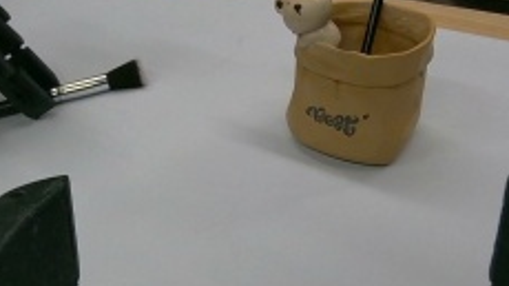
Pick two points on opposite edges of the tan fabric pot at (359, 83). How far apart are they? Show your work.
Physical size ≈ 7.2 cm
Opposite edges: (296, 67), (422, 93)
Size in pixels = sqrt((422 - 296)^2 + (93 - 67)^2) = 129 px
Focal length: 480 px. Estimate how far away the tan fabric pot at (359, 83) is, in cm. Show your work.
Depth = focal length * physical size / size in pixels = 480 * 7.2 / 129 = 26.8 cm
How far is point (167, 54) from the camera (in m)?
0.436
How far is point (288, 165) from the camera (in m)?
0.304
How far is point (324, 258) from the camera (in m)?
0.247
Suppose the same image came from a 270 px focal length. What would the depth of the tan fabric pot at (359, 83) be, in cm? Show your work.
Depth = focal length * physical size / size in pixels = 270 * 7.2 / 129 = 15.1 cm
